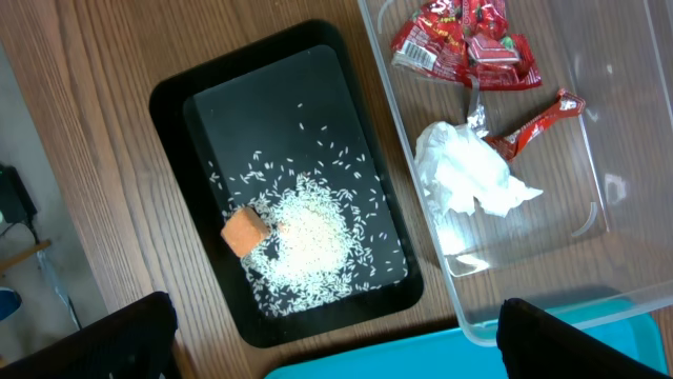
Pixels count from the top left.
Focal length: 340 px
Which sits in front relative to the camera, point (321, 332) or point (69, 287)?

point (321, 332)

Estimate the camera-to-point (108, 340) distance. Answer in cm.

6.8 cm

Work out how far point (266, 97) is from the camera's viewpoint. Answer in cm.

33.3 cm

